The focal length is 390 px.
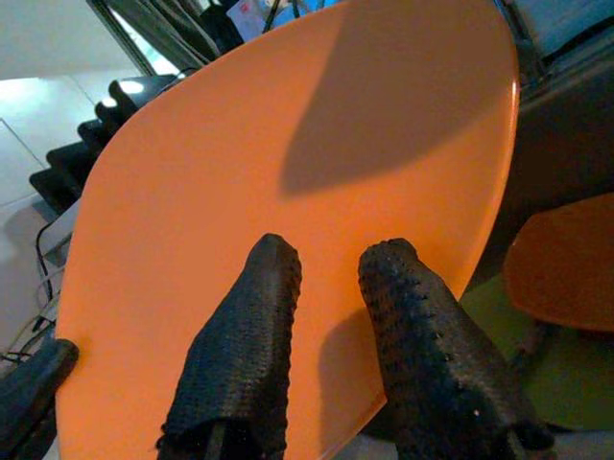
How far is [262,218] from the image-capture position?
0.571 ft

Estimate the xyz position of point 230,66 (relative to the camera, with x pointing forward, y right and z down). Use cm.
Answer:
(23.2, -4.7, -9.5)

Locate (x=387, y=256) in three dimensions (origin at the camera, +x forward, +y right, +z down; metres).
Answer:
(0.088, 0.018, 0.007)

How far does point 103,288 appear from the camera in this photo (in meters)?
0.203

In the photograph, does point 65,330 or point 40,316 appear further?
point 40,316

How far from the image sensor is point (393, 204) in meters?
0.132

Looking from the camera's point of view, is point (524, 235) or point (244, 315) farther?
point (524, 235)

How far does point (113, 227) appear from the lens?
224mm

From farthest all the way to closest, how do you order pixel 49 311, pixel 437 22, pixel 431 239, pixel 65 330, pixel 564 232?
1. pixel 49 311
2. pixel 564 232
3. pixel 65 330
4. pixel 437 22
5. pixel 431 239

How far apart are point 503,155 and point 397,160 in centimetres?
3.8

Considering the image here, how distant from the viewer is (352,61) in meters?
0.180

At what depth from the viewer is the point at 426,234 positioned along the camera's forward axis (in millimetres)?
117

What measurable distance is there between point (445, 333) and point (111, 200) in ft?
0.740

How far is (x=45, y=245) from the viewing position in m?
0.794

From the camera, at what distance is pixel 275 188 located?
0.181 m

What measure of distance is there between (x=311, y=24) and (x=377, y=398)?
188 mm

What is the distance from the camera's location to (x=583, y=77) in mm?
380

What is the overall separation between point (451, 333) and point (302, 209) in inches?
4.17

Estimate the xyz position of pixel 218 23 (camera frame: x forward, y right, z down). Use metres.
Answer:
(0.590, -0.140, -0.310)

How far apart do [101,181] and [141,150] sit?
0.109 feet

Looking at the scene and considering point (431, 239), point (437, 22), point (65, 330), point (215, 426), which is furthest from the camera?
point (65, 330)

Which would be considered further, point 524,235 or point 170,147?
point 524,235

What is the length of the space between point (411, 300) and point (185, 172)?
17.9cm
